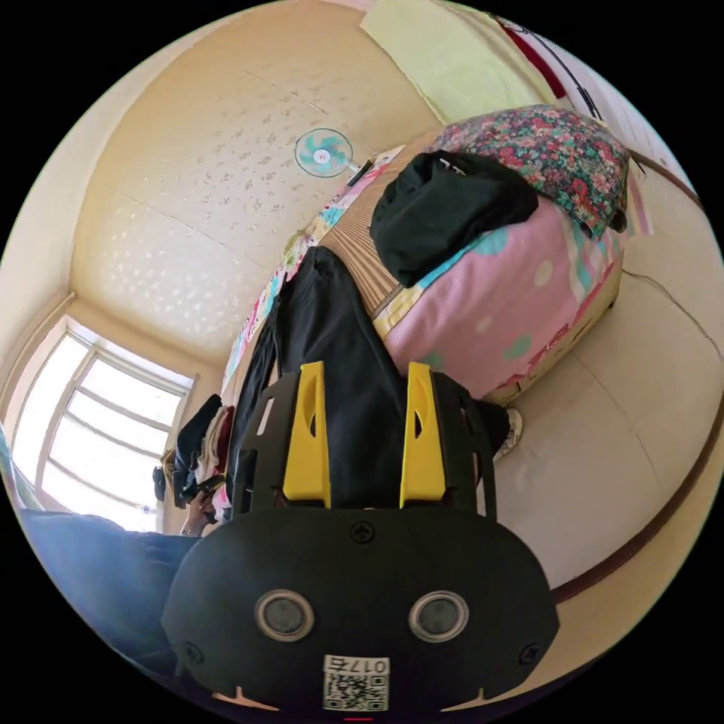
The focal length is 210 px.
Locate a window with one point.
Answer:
[98, 430]

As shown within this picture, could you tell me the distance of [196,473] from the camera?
0.739m

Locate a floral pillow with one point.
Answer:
(544,151)

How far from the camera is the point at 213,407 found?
3.175 ft

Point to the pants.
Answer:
(339,354)
